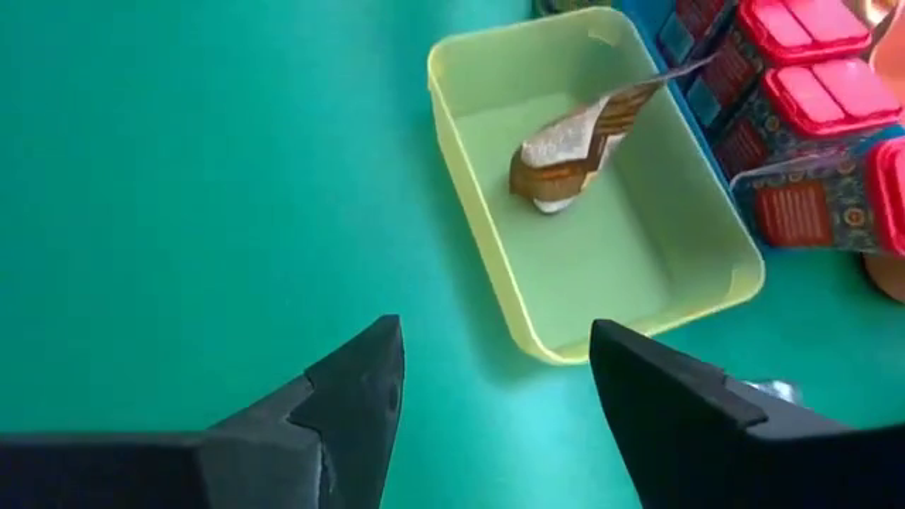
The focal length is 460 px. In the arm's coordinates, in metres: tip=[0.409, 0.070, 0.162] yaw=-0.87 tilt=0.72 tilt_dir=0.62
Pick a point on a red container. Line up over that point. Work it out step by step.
Red container: pixel (822, 105)
Where the gripper would land: (457, 389)
Gap right in the picture ≈ 0.183 m
Gap up in the picture ≈ 0.136 m
Picture right, in the arm's axes = (cos(yaw), sin(yaw)) = (cos(-0.87), sin(-0.87)) = (0.645, -0.764)
Picture up, in the arm's axes = (-sin(yaw), cos(yaw)) = (0.764, 0.645)
Move = gap right × picture right + gap up × picture up = 0.183 × (0.645, -0.764) + 0.136 × (0.764, 0.645) = (0.222, -0.052) m
Target = tip + move = (0.409, 0.070) + (0.222, -0.052) = (0.631, 0.018) m
Distance to move = √(0.222² + (-0.052)²) = 0.228 m
Lined up to begin with (within 0.02 m)? 0.228 ≥ 0.02, so no
